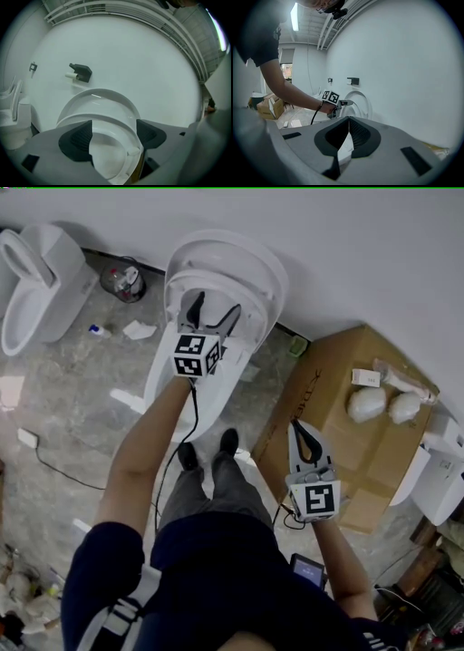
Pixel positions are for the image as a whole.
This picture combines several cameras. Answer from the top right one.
[request] distance the toilet seat at <360, 103> and the spot at pixel <304, 123>
(A) 0.7 metres
(B) 1.0 metres
(C) 2.4 metres
(D) 1.6 metres
[reply] (D) 1.6 metres
[request] Give me the range from the camera to the spot at pixel <306, 73>.
(A) 2.1 metres
(B) 1.2 metres
[reply] (A) 2.1 metres
[request] which one is more distant the spot at pixel <309, 89> or the toilet seat at <360, 103>
(A) the spot at pixel <309, 89>
(B) the toilet seat at <360, 103>
[reply] (A) the spot at pixel <309, 89>
[request] whats closer to the camera the spot at pixel <397, 120> or the spot at pixel <304, 123>
(A) the spot at pixel <397, 120>
(B) the spot at pixel <304, 123>
[reply] (A) the spot at pixel <397, 120>
[request] How far off is the spot at pixel <315, 89> from the spot at pixel <301, 90>?
(A) 0.9 metres
(B) 0.6 metres
(C) 0.5 metres
[reply] (B) 0.6 metres
[request] In three-dimensional space, how far apart are the spot at pixel <309, 89> and the spot at pixel <306, 73>?
(A) 0.3 metres
(B) 0.7 metres
(C) 0.2 metres
(D) 0.5 metres
[reply] (B) 0.7 metres
[request] I want to know how far the spot at pixel <311, 68> is from the camera.
(A) 4.4 metres
(B) 2.2 metres
[reply] (B) 2.2 metres
[request] Estimate how far the spot at pixel <397, 120> lies from the spot at pixel <311, 68> in the physical scene.
(A) 1.0 metres
(B) 1.7 metres
(C) 3.2 metres
[reply] (C) 3.2 metres
